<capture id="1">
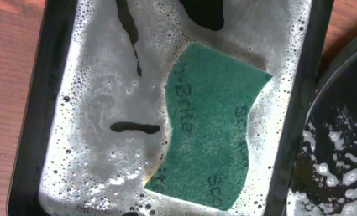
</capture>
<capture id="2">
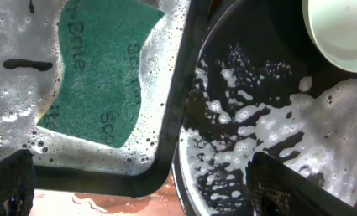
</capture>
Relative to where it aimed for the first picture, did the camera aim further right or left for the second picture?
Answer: Right
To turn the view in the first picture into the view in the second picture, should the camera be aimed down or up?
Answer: Down
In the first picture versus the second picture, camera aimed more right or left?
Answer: Left
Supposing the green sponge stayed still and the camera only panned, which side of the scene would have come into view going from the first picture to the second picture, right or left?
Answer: Right
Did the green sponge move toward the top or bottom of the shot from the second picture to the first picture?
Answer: Bottom
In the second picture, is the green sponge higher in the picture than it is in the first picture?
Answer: Yes
